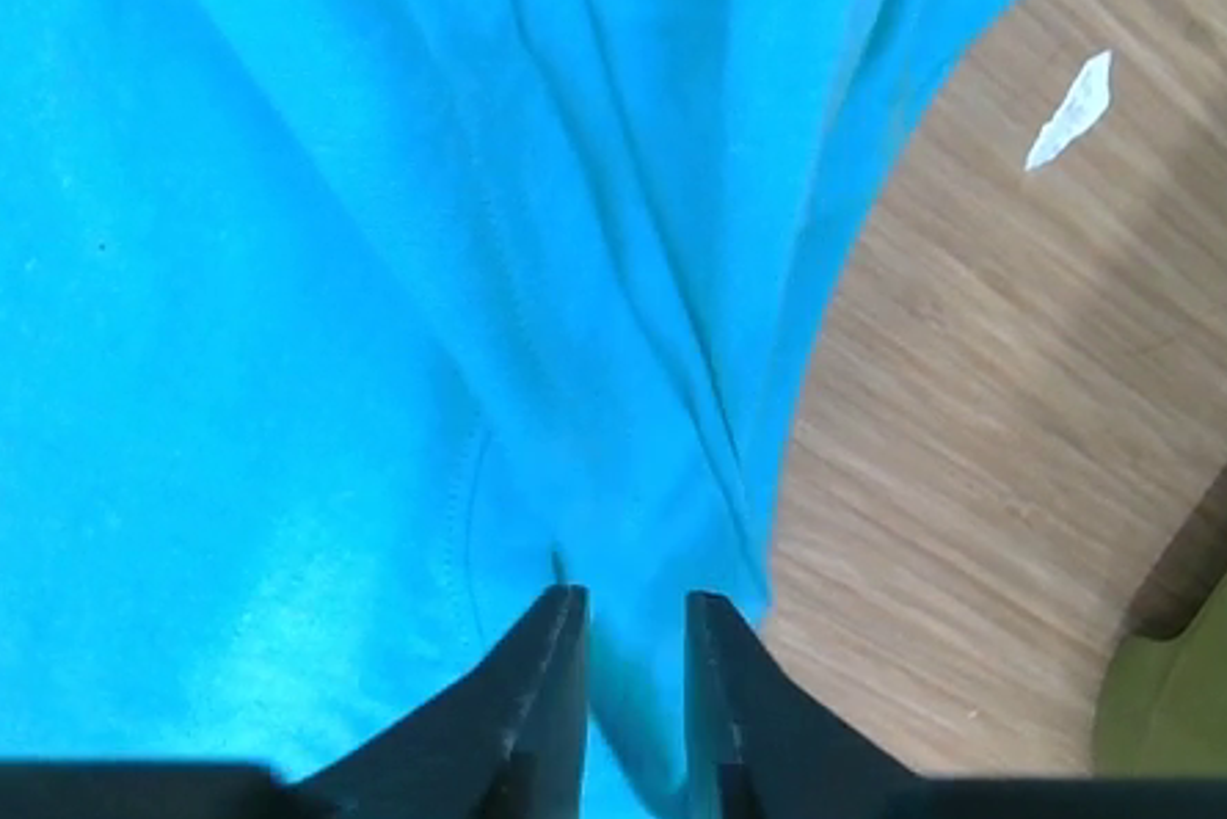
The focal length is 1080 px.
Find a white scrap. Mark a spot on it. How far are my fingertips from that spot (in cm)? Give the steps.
Where the fingertips would meet: at (629, 615), depth ≈ 14.9 cm
White scrap: at (1090, 97), depth ≈ 23.3 cm
Ahead = object depth − fingertip depth = 23.3 − 14.9 = 8.4 cm
Right of the fingertips ≈ 9.8 cm
Down from the fingertips ≈ -10.2 cm
Straight-line distance = √(ahead² + right² + down²) = √(8.4² + 9.8² + (-10.2)²) = 16.5 cm
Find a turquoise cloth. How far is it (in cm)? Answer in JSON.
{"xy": [310, 230], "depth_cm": 19.6}
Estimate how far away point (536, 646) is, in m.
0.118
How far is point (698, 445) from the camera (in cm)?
21.6
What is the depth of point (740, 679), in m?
0.107
